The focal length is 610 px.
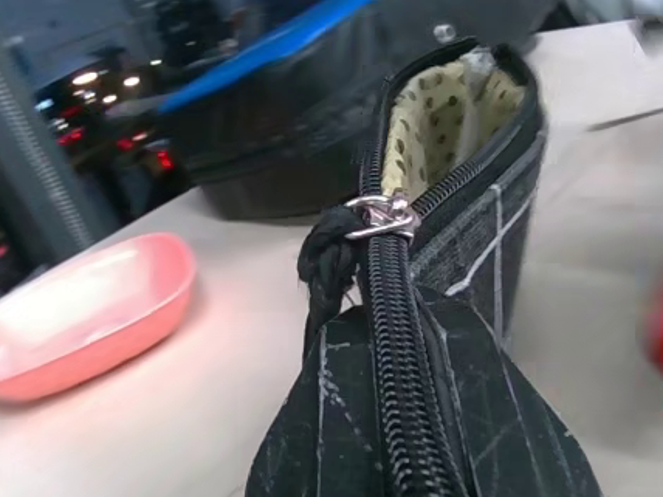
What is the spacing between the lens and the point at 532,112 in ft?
0.484

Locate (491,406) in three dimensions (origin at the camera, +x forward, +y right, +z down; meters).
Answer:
(0.065, 0.018, 0.017)

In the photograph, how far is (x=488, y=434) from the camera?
0.204 ft

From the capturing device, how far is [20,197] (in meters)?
0.815

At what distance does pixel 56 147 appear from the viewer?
0.802 m

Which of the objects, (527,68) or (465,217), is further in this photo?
(527,68)

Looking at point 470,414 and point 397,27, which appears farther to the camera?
point 397,27

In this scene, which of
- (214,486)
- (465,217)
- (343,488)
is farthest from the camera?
(214,486)

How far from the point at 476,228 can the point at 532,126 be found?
3.5 cm

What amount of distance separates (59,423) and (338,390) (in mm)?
306

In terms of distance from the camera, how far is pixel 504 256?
0.478ft

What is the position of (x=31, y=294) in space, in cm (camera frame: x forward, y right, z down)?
(41.3, -20.4, 3.2)

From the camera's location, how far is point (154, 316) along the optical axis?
0.341 metres

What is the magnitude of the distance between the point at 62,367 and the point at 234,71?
21.9 centimetres

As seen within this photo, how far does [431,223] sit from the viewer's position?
4.26 inches

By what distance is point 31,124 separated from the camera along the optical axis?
78.8 centimetres

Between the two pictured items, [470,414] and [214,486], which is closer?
[470,414]

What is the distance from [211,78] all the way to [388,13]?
137mm

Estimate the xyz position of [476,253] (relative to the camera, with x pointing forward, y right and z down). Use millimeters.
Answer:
(130, 31, 1)

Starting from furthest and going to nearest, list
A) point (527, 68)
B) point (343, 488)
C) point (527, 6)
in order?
point (527, 6) > point (527, 68) > point (343, 488)

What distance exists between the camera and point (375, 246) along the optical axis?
8.8 cm

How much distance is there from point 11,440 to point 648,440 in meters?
0.312

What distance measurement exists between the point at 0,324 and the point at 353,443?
391 millimetres
